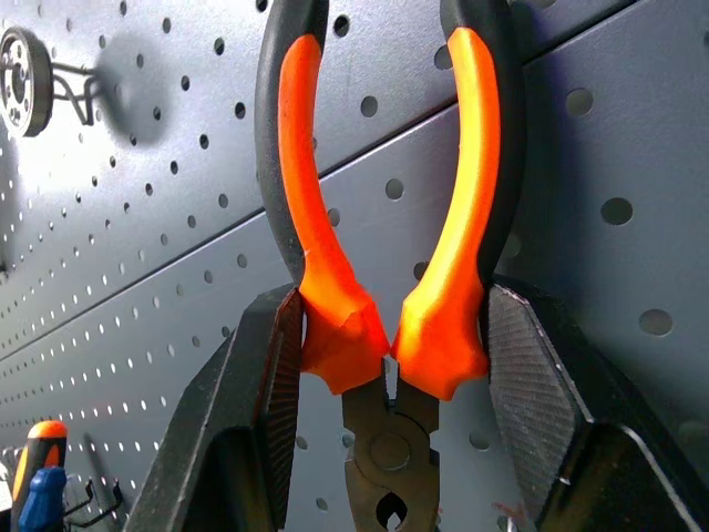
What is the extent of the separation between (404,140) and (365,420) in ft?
0.241

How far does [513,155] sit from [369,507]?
0.079 m

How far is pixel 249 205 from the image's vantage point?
164 mm

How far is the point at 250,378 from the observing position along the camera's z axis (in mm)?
65

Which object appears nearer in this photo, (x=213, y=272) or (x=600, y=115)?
(x=600, y=115)

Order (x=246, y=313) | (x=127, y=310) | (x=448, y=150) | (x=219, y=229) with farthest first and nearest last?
(x=127, y=310), (x=219, y=229), (x=448, y=150), (x=246, y=313)

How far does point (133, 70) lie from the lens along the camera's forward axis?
194mm

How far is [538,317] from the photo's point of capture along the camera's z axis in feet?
0.237

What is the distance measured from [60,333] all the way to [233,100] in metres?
0.248

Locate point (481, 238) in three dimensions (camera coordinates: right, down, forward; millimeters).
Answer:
(25, -5, 84)

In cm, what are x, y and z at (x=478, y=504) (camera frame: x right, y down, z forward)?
(3.5, 6.5, 11.8)

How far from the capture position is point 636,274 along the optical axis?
9.2 centimetres

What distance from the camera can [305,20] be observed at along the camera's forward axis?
0.266 feet

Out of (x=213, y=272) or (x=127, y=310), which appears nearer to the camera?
(x=213, y=272)

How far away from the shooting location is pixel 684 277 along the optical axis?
0.088m

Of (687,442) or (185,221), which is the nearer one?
(687,442)

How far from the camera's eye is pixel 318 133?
0.138 m

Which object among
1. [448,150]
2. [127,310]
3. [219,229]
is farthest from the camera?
[127,310]

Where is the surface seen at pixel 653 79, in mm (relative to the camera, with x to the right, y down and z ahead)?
(60, -37, 85)

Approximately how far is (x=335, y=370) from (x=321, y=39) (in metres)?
0.067

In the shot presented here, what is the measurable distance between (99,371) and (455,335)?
26.9 cm

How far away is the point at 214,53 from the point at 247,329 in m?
0.128

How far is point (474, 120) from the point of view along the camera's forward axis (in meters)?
0.084
